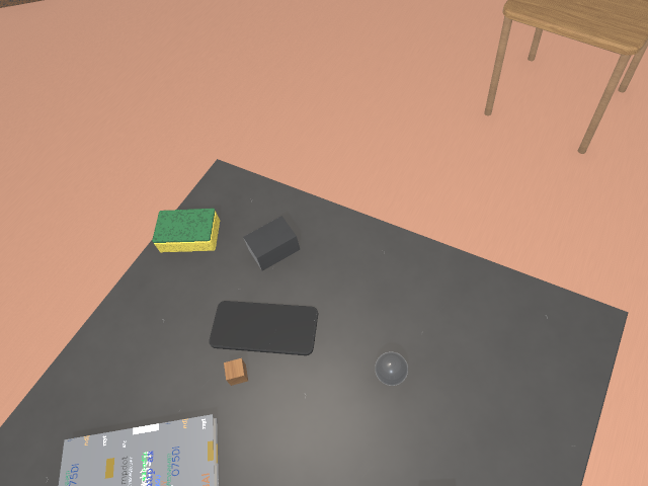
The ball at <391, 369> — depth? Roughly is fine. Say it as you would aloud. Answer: six hundred fifty-one millimetres
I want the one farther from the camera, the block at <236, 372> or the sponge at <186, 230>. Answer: the sponge
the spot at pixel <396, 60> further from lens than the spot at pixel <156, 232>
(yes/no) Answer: yes
